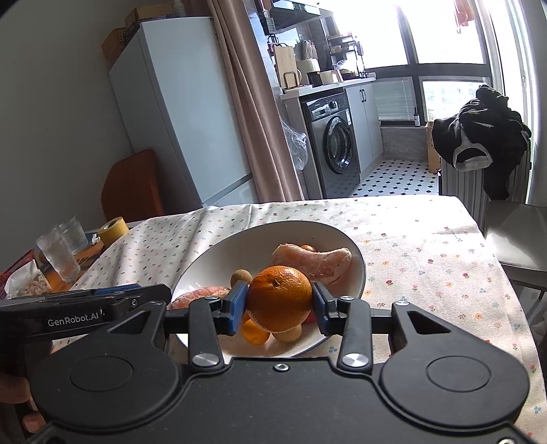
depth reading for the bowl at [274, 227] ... 330 millimetres
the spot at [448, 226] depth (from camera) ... 285 millimetres
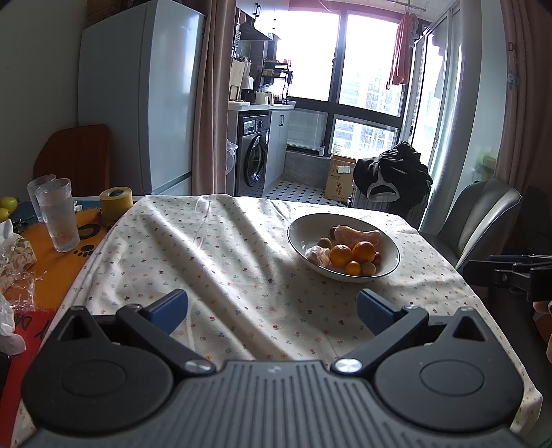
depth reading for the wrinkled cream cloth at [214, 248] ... 439 millimetres
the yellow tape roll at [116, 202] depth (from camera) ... 476 millimetres
